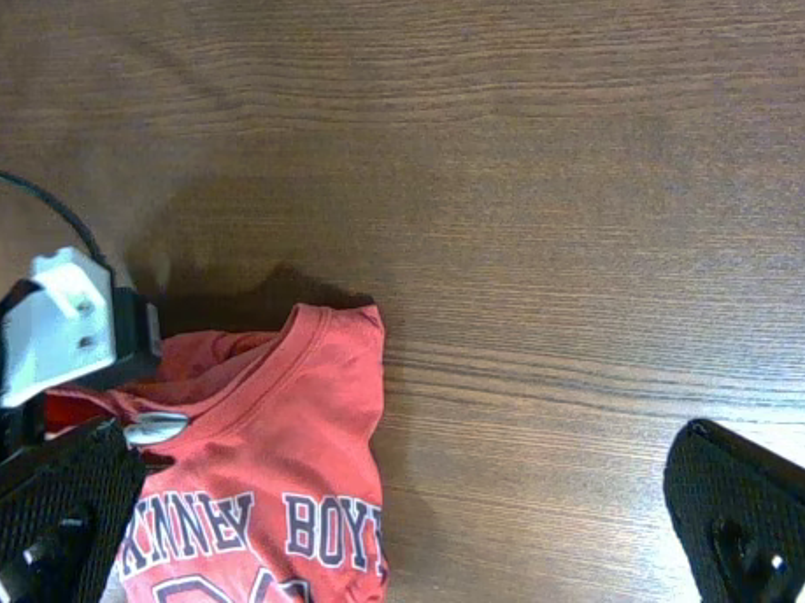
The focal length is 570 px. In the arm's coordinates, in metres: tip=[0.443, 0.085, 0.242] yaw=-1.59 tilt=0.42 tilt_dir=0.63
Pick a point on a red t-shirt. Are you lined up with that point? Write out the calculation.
Red t-shirt: at (255, 526)
Spot straight below the gripper: (512, 305)
Gap right in the image ≈ -0.146 m
Gap up in the image ≈ -0.137 m
Image right, in the arm's axes = (cos(yaw), sin(yaw)) = (cos(-1.59), sin(-1.59)) = (-0.019, -1.000)
Image up, in the arm's axes = (-sin(yaw), cos(yaw)) = (1.000, -0.019)
Move = gap right × image right + gap up × image up = -0.146 × (-0.019, -1.000) + (-0.137) × (1.000, -0.019) = (-0.134, 0.149) m
New position = tip + move = (0.443, 0.085) + (-0.134, 0.149) = (0.309, 0.234) m
Distance to move = √((-0.134)² + 0.149²) = 0.200 m
Lined up (within 0.02 m)? 0.200 ≥ 0.02, so no
